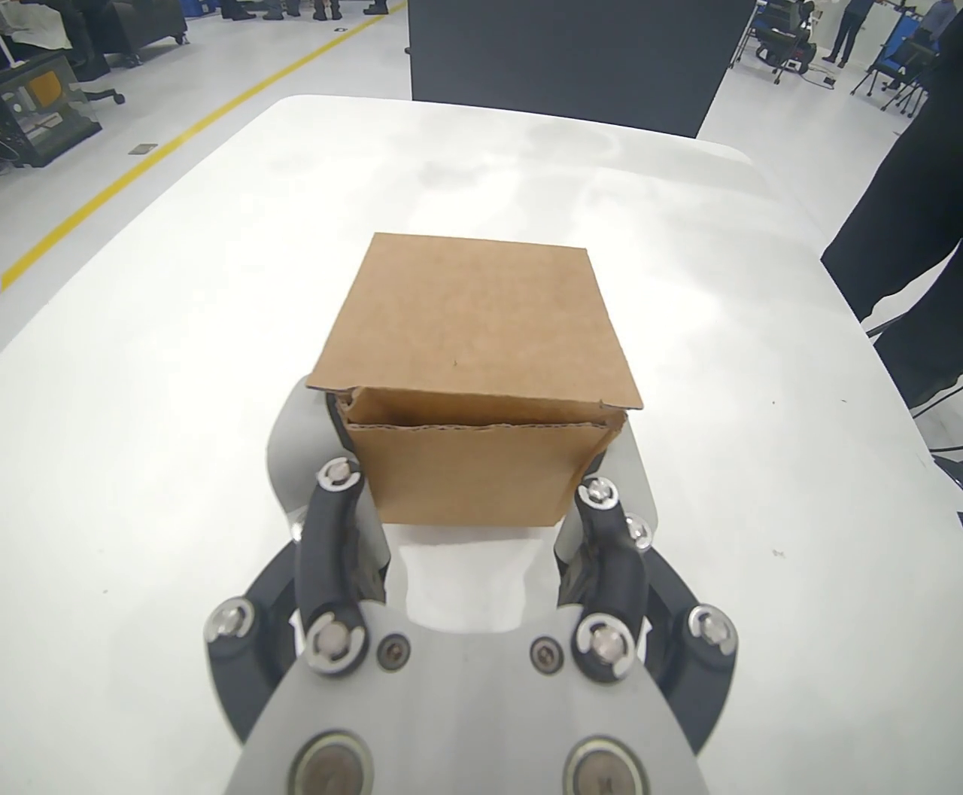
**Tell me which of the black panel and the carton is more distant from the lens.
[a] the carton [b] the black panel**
[b] the black panel

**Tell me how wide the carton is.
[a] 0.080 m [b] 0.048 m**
[a] 0.080 m

